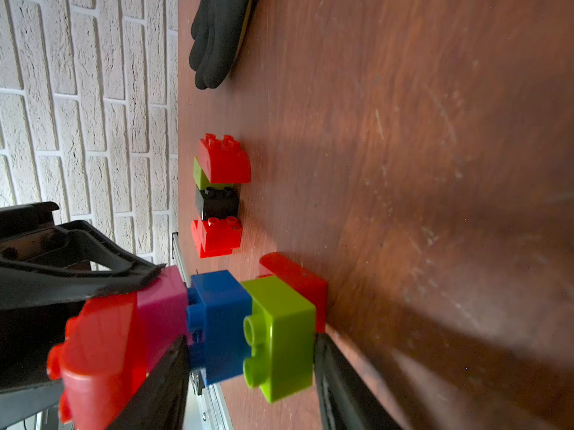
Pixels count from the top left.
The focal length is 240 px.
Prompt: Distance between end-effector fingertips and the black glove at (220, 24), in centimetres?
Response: 18.5 centimetres

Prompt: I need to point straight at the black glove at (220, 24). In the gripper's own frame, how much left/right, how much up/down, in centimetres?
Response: 2.5 centimetres left and 12.0 centimetres up

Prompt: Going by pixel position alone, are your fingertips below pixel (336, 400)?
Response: no

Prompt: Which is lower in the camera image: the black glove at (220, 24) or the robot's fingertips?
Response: the robot's fingertips

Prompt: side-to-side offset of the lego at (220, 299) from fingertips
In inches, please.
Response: 0.6 inches left

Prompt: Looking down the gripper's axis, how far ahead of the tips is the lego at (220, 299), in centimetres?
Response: 0.9 centimetres

